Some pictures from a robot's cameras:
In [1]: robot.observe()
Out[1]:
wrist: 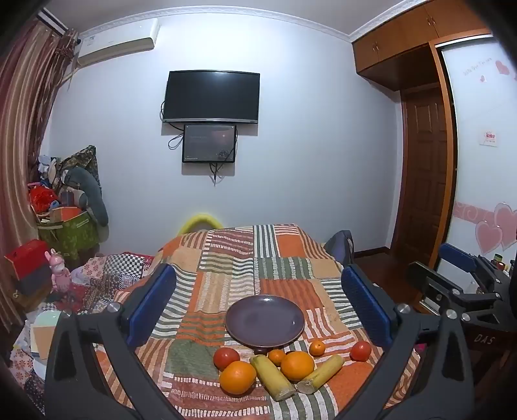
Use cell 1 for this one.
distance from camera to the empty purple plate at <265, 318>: 44.7 cm.
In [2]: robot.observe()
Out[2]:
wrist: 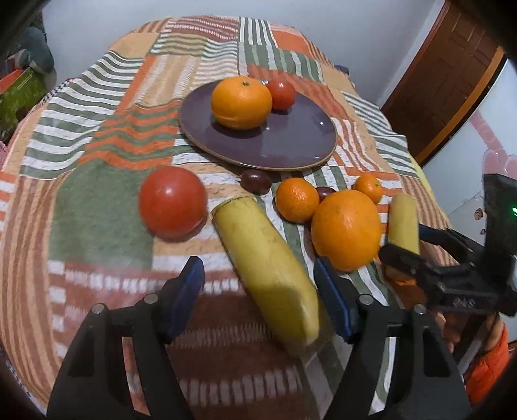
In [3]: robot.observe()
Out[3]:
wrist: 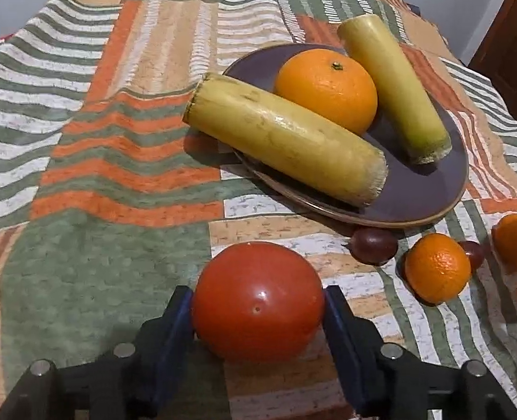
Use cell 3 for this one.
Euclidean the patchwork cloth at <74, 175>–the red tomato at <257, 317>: 13.2 cm.
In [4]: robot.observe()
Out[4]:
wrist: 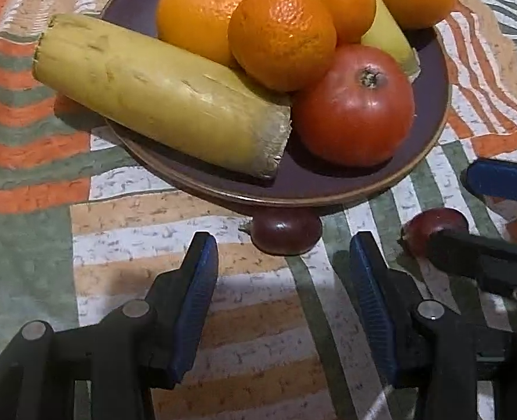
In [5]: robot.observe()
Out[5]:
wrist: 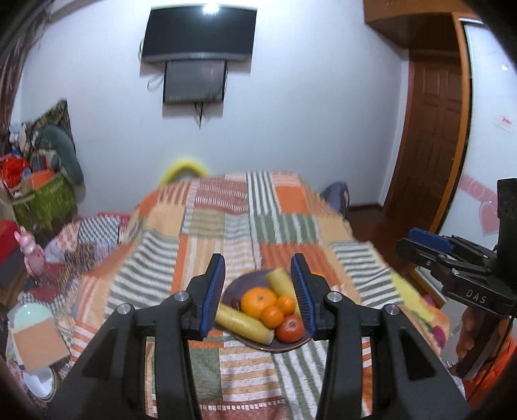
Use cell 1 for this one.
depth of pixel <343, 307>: 48.0 cm.
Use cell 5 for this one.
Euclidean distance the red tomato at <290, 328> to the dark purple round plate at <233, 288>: 14.9 cm.
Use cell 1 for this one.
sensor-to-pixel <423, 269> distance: 10.2 cm.
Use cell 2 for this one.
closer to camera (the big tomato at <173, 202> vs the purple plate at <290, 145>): The big tomato.
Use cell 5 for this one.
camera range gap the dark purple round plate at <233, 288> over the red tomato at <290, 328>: 10.7 cm.
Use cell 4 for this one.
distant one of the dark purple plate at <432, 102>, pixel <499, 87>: Pixel <499, 87>.
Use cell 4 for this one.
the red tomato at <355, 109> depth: 11.7 cm.
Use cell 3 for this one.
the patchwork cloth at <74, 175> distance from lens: 14.9 cm.
